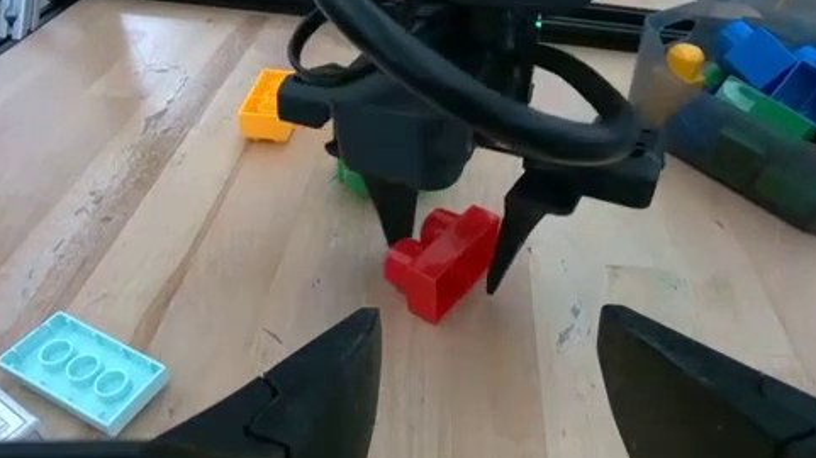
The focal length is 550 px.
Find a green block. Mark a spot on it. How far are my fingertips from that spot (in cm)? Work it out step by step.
Where the fingertips would meet: at (488, 328), depth ≈ 10.9 cm
Green block: at (735, 92), depth ≈ 37.8 cm
Ahead = object depth − fingertip depth = 37.8 − 10.9 = 26.9 cm
Right of the fingertips ≈ 19.8 cm
Down from the fingertips ≈ -11.7 cm
Total distance = √(ahead² + right² + down²) = √(26.9² + 19.8² + (-11.7)²) = 35.4 cm
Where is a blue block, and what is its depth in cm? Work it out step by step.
Position in the image: (68, 360)
Edges: (61, 405), (105, 334)
Span in pixels = √((105 − 61)² + (405 − 334)²) = 84 px
Physical span ≈ 3.4 cm
Distance = focal length × physical span / span in pixels = 550 × 3.4 / 84 = 22.3 cm
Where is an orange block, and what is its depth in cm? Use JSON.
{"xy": [257, 117], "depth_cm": 36.9}
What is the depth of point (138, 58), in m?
0.454
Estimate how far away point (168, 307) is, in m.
0.275
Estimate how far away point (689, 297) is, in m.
0.312
